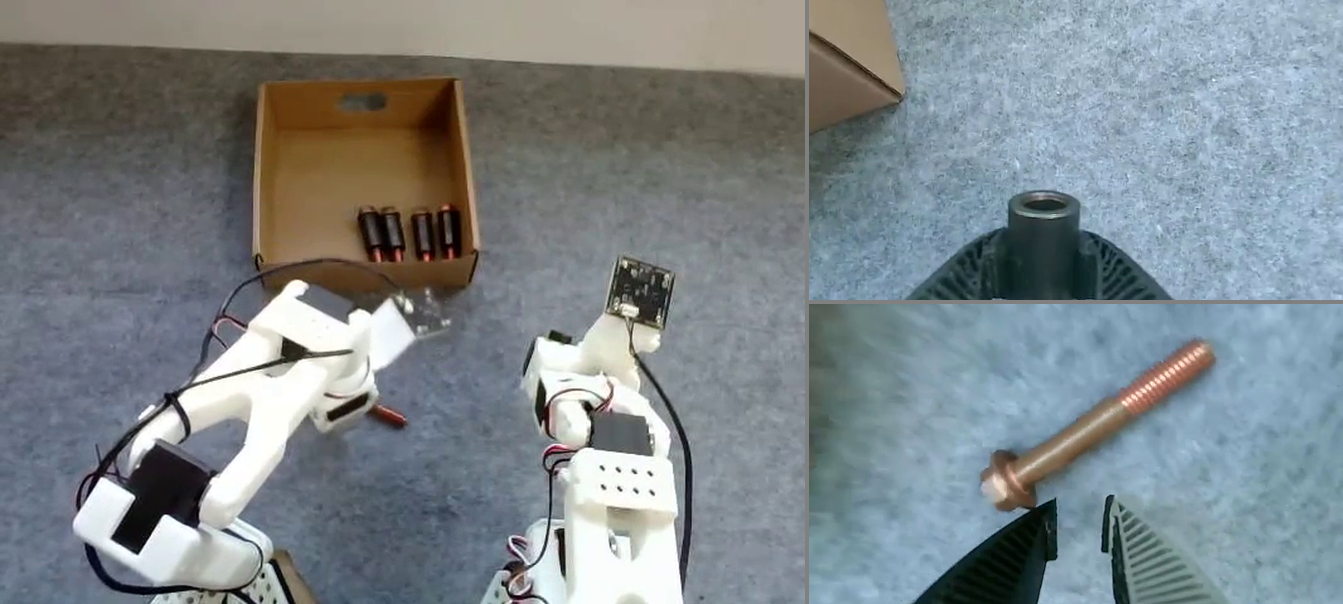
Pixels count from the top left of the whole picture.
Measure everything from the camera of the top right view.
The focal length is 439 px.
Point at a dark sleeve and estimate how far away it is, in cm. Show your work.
Position in the image: (1043, 220)
Endpoints: (1007, 265), (1078, 265)
Span in the image = 1078 − 1007 = 71 px
True span ≈ 1.9 cm
Depth = focal length × true span ÷ span in the image = 439 × 1.9 ÷ 71 = 11.7 cm
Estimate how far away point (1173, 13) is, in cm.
18.6
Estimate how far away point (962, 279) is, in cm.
10.4
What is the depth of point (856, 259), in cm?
19.3
